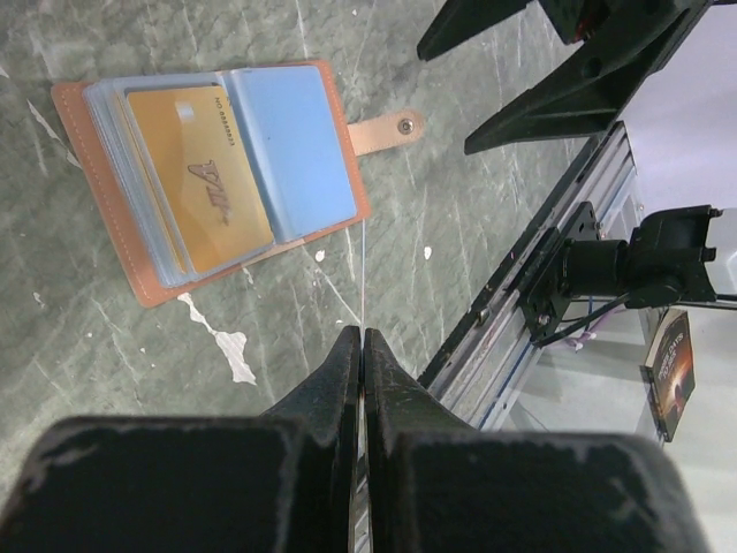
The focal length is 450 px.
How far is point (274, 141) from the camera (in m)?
0.255
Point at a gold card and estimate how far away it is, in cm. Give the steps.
Position in the image: (188, 127)
Edges: (173, 88), (239, 257)
Apparent size = √((239 − 173)² + (257 − 88)²) = 181 px
True size ≈ 8.6 cm
Distance from the camera = focal length × true size / apparent size = 450 × 8.6 / 181 = 21.4 cm
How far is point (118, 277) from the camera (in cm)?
21.3
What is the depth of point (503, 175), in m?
0.442
